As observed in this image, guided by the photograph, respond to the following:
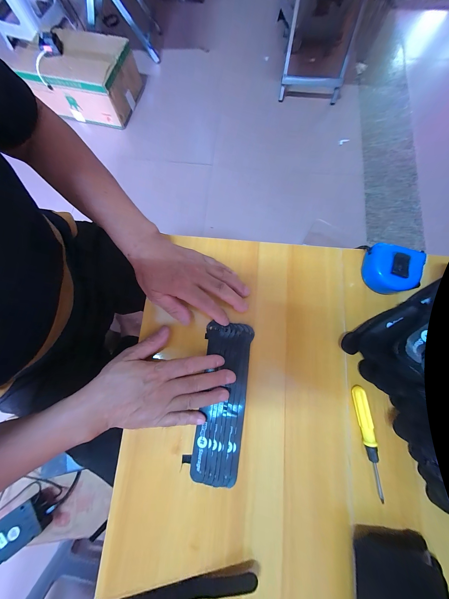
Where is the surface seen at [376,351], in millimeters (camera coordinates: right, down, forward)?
(180, 62, 240)

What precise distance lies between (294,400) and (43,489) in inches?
24.94

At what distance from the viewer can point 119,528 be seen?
255mm

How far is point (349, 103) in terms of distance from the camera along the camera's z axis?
3.452 feet

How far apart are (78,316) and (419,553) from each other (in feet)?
1.95

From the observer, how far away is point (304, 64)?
1.12 meters

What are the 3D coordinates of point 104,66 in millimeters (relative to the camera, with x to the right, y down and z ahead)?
(-498, -968, 846)

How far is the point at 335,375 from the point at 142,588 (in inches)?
13.45

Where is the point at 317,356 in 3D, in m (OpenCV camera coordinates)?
(0.133, 0.082, 0.290)

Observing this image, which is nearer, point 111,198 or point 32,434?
point 32,434

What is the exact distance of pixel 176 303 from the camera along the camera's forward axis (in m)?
0.28

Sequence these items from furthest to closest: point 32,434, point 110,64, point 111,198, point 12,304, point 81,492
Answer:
1. point 110,64
2. point 81,492
3. point 12,304
4. point 111,198
5. point 32,434

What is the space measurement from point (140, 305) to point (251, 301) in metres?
0.29

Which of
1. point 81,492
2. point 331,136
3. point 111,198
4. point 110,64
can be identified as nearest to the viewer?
point 111,198

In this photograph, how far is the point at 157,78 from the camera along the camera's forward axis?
117.4 centimetres

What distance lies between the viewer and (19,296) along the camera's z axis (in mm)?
310

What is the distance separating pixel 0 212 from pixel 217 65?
5.171 ft

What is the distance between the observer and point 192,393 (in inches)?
10.18

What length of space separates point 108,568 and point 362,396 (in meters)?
0.37

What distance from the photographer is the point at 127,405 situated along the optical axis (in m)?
0.24

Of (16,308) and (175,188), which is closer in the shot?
(16,308)

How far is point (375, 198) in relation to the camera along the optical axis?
907mm
